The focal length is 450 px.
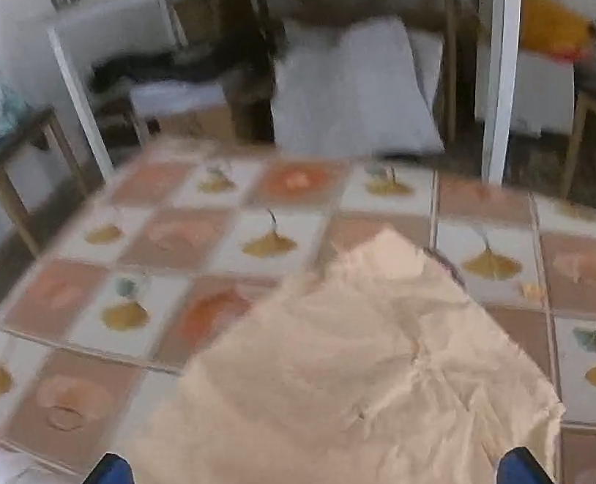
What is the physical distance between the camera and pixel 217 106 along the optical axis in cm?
118.7

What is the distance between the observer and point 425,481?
0.413 ft

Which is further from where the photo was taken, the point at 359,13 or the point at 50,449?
the point at 359,13

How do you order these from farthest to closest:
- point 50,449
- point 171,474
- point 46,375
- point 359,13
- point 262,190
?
1. point 359,13
2. point 262,190
3. point 46,375
4. point 50,449
5. point 171,474

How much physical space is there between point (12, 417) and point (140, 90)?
3.597ft

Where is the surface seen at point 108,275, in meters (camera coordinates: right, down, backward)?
(-0.181, 0.026, -0.404)

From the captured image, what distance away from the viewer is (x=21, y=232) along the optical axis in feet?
3.687

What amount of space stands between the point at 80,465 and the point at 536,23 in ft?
6.522

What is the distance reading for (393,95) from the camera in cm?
134.1

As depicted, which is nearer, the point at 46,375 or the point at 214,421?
the point at 214,421

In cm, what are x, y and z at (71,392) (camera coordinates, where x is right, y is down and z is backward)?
(-17.6, 10.8, -30.1)

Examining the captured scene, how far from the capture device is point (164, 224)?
0.459 m

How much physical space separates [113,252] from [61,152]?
44.31 inches

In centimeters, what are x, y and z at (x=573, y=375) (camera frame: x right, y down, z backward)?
(18.8, 8.2, -25.4)

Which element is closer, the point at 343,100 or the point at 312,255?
the point at 312,255

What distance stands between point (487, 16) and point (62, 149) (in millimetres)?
1708

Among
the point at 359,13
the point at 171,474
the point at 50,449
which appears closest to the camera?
the point at 171,474

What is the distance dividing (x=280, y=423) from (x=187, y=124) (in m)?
1.210

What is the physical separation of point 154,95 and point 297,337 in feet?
3.914

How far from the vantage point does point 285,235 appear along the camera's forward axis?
41.3 cm

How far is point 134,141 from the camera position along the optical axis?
5.688 feet

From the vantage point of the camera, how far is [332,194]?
1.498 ft

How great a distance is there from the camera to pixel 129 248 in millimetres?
434
